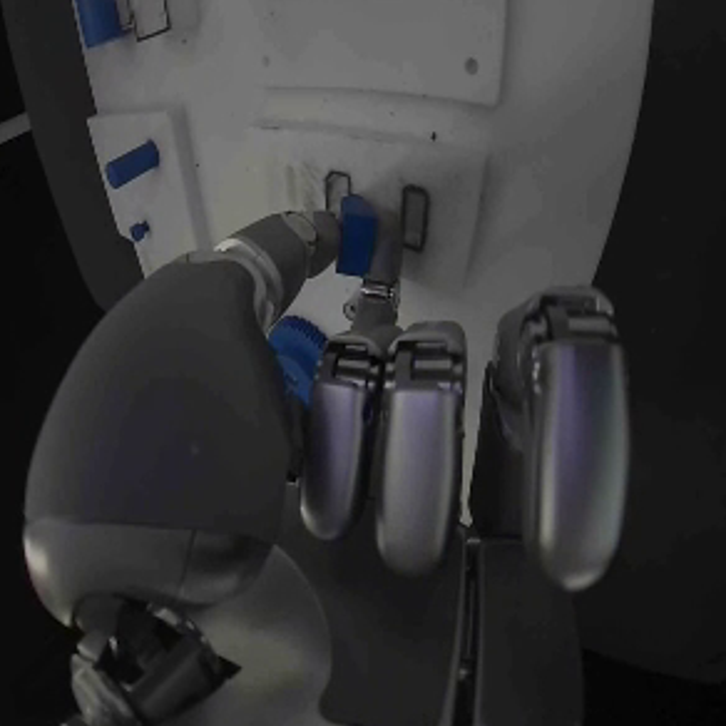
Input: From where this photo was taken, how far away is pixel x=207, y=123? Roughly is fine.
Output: Estimated at 17 cm.
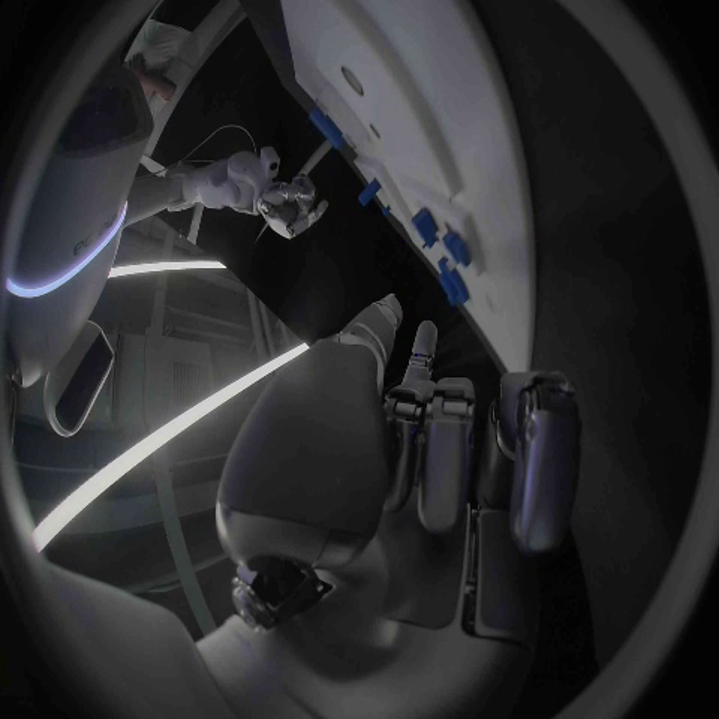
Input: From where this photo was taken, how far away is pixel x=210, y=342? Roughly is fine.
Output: Estimated at 223 cm.
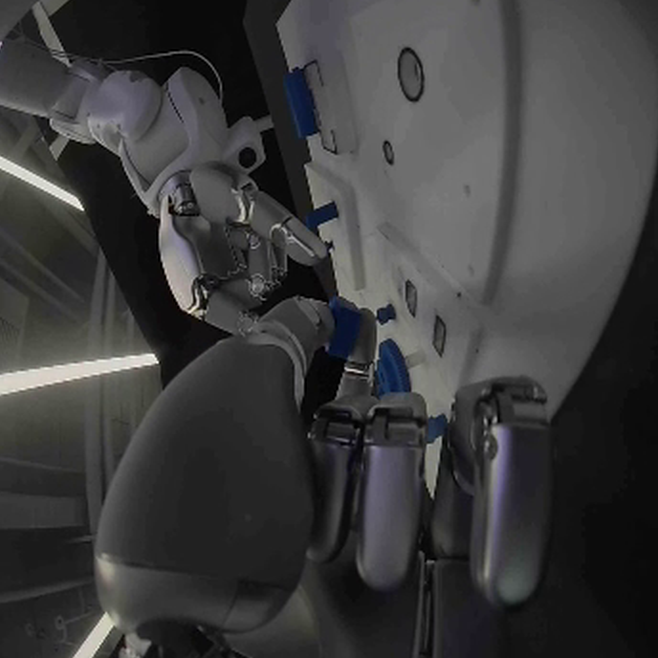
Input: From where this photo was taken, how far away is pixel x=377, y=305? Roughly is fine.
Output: Estimated at 30 cm.
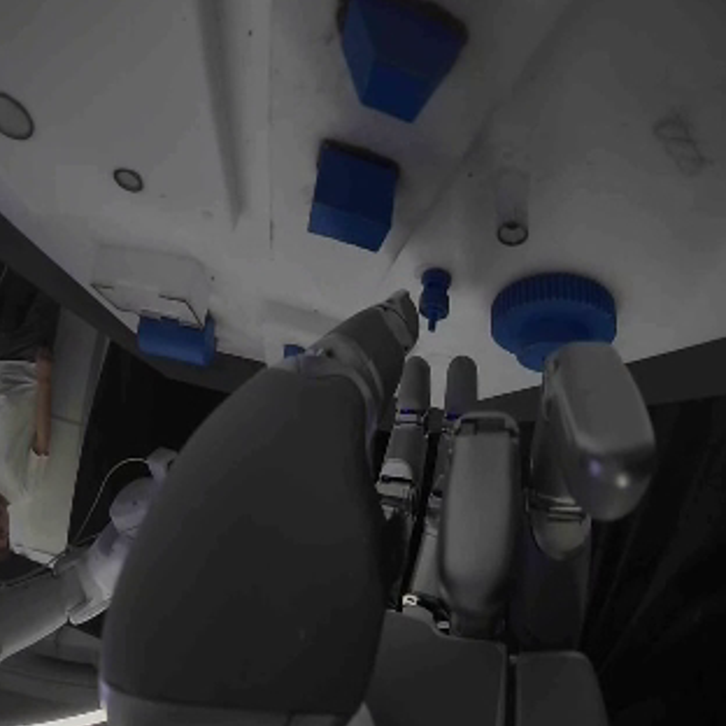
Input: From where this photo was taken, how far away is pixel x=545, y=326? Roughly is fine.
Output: Estimated at 13 cm.
